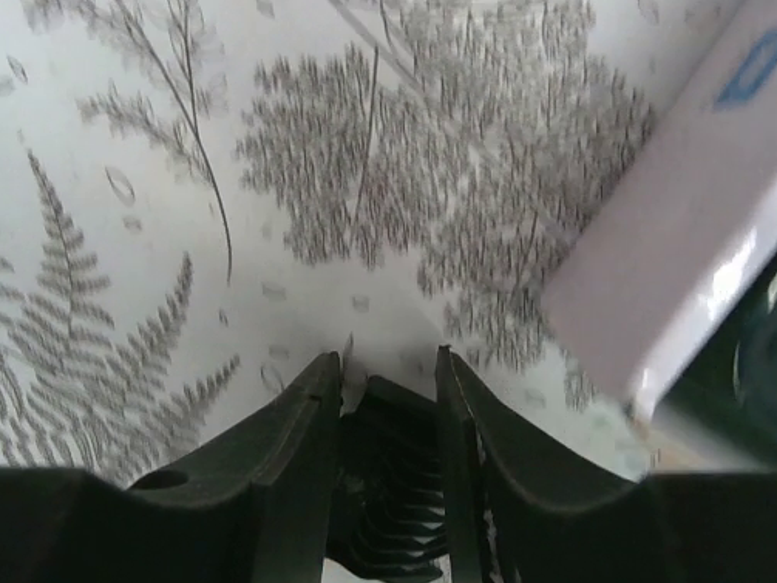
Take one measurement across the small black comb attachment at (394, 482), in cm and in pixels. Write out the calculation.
Physical size ~ 4.7 cm
Opposite edges: (383, 582), (406, 390)
Apparent size = sqrt((406 - 383)**2 + (582 - 390)**2) = 193 px
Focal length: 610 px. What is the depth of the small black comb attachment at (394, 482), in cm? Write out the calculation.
Distance from the camera = focal length * physical size / apparent size = 610 * 4.7 / 193 = 14.9 cm
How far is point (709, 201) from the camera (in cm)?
9.4
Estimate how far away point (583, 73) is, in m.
0.13
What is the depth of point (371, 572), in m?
0.15
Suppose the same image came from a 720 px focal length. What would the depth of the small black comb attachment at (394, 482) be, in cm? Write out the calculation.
Distance from the camera = focal length * physical size / apparent size = 720 * 4.7 / 193 = 17.5 cm
